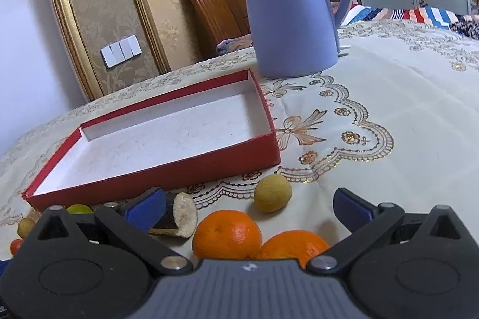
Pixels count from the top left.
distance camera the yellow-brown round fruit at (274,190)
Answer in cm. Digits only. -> 17.5
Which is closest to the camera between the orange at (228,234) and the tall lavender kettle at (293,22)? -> orange
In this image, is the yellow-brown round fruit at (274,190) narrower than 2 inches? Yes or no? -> yes
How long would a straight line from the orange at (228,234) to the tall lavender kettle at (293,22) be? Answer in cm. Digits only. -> 34.0
